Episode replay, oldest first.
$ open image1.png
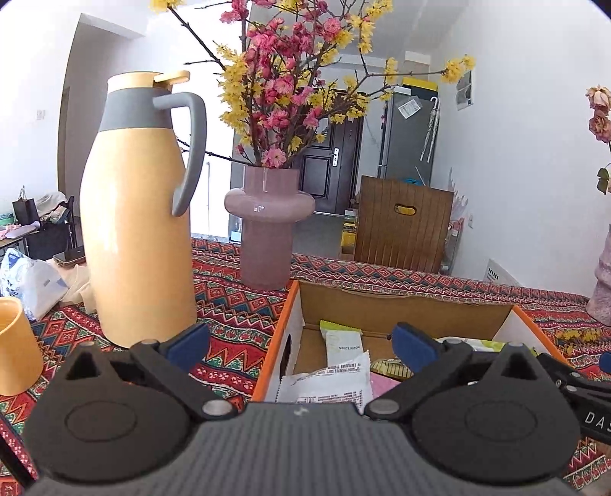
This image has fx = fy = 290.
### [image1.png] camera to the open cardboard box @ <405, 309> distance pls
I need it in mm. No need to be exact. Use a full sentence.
The camera depth at the open cardboard box @ <405, 309> is 349 mm.

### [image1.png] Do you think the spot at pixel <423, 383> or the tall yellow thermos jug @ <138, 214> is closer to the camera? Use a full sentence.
Of the two, the spot at pixel <423, 383> and the tall yellow thermos jug @ <138, 214>, the one nearest the camera is the spot at pixel <423, 383>.

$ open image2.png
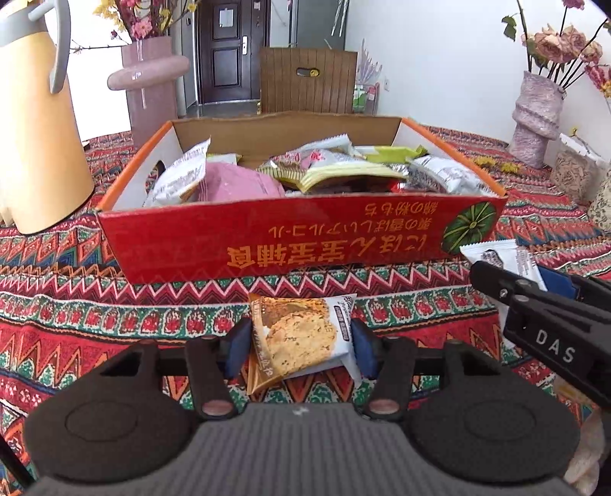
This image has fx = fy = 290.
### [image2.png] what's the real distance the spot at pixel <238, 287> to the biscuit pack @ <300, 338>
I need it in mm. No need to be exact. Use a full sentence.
Between the spot at pixel <238, 287> and the biscuit pack @ <300, 338>, the distance is 81 mm.

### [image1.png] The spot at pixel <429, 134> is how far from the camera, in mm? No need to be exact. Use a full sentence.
Seen from the camera, the spot at pixel <429, 134> lies at a depth of 2594 mm.

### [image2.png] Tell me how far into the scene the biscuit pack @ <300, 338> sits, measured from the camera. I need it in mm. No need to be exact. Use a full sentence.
Along the camera's viewing axis, the biscuit pack @ <300, 338> is 140 mm out.

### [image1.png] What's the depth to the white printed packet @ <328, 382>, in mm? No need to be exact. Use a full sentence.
Looking through the camera, the white printed packet @ <328, 382> is about 194 mm away.

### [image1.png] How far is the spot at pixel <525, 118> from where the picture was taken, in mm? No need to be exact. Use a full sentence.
The picture puts the spot at pixel <525, 118> at a depth of 976 mm.

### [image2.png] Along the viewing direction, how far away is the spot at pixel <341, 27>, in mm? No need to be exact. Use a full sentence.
The camera sees the spot at pixel <341, 27> at a depth of 2190 mm.

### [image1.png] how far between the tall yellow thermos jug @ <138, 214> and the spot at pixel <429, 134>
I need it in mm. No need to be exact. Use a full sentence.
The estimated distance from the spot at pixel <429, 134> to the tall yellow thermos jug @ <138, 214> is 3042 mm.

